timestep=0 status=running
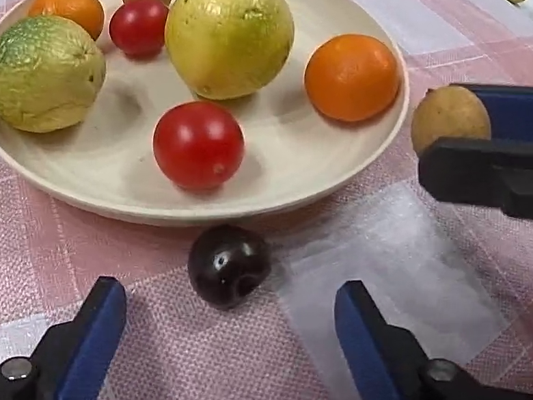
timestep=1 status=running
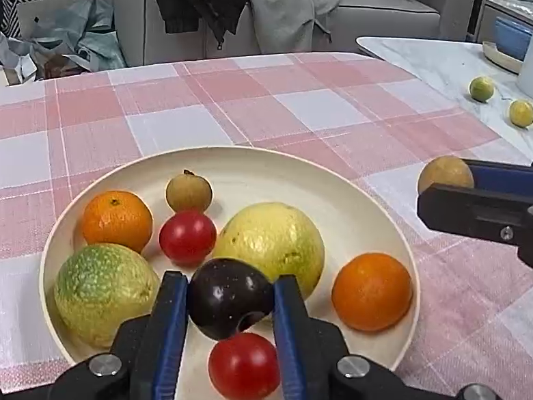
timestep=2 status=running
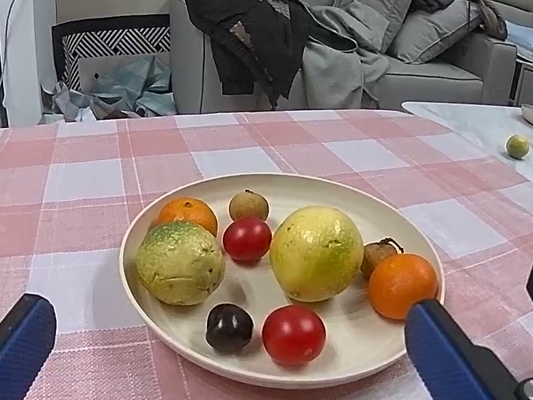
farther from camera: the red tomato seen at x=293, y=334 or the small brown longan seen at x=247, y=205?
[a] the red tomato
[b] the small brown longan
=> b
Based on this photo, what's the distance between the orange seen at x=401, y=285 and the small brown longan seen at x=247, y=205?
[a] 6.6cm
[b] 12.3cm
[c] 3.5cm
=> b
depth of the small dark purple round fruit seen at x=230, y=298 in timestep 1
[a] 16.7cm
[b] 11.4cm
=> b
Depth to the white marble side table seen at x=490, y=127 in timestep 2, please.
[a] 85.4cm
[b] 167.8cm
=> a
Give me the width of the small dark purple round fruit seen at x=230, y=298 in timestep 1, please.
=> 2.4cm
